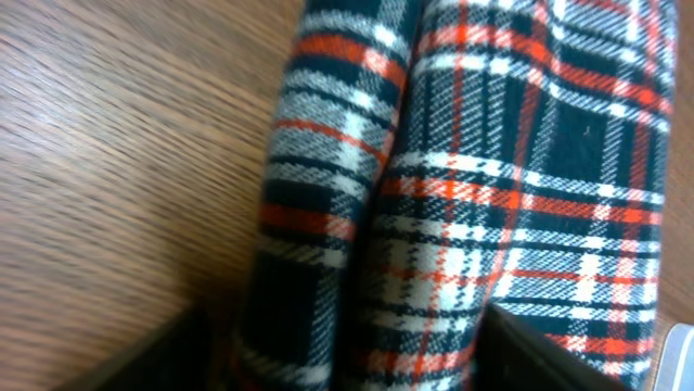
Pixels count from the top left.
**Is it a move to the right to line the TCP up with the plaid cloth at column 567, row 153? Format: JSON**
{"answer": true}

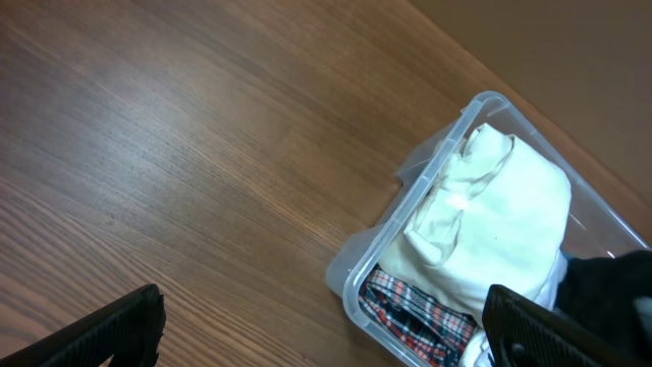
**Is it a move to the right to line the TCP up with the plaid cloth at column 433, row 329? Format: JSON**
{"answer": true}

